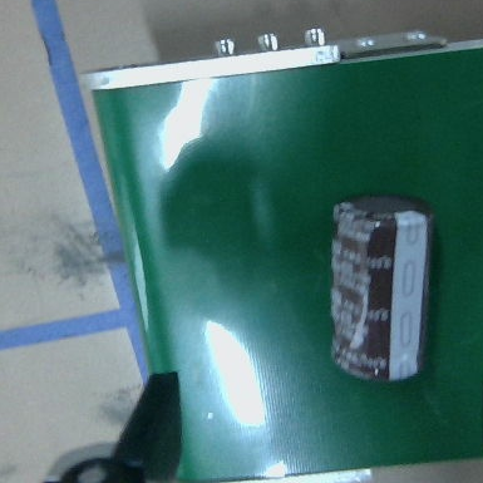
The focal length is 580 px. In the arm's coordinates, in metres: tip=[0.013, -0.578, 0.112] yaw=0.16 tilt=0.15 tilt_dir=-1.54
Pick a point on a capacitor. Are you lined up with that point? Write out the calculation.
Capacitor: at (380, 289)
Where the gripper would land: (320, 317)
Offset right in the picture ≈ 0.018 m
Offset up in the picture ≈ 0.017 m
Picture right, in the arm's axes = (cos(yaw), sin(yaw)) = (cos(0.16), sin(0.16)) = (0.987, 0.159)
Picture up, in the arm's axes = (-sin(yaw), cos(yaw)) = (-0.159, 0.987)
Move = offset right × picture right + offset up × picture up = 0.018 × (0.987, 0.159) + 0.017 × (-0.159, 0.987) = (0.015, 0.020) m
Target = tip + move = (0.013, -0.578) + (0.015, 0.020) = (0.028, -0.558) m
Distance to move = √(0.015² + 0.020²) = 0.025 m
Lined up (within 0.02 m)? 0.025 ≥ 0.02, so no
